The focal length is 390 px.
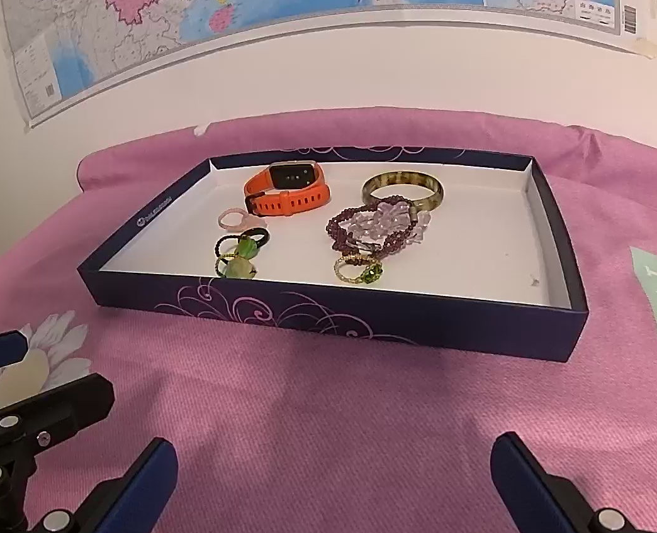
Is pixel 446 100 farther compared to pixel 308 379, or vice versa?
pixel 446 100

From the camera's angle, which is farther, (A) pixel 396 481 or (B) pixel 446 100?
(B) pixel 446 100

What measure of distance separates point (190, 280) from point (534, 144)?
32.5 cm

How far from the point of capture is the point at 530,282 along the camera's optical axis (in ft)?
0.649

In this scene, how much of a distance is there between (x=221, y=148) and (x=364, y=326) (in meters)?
0.356

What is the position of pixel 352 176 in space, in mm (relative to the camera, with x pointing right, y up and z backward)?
(20, 78, -326)

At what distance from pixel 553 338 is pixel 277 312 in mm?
130

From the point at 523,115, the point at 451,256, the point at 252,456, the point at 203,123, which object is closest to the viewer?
the point at 252,456

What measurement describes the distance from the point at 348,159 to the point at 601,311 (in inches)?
9.09

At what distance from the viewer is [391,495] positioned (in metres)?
0.117

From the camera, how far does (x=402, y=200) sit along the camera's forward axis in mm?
240

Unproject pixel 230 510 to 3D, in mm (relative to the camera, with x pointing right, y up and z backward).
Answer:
(-38, -89, -119)

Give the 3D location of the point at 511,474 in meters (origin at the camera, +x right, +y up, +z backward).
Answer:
(0.048, -0.052, -0.081)

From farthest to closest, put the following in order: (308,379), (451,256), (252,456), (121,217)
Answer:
(121,217) → (451,256) → (308,379) → (252,456)

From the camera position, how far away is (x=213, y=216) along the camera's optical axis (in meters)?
0.316

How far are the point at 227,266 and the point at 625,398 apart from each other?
229mm

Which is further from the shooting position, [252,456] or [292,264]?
[292,264]

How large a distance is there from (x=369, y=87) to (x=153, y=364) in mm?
336

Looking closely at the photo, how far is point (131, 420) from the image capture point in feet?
0.522

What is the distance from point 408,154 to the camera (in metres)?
0.307

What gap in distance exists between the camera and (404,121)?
0.367 meters

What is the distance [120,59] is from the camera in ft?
1.436

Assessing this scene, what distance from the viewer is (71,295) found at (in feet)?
0.870
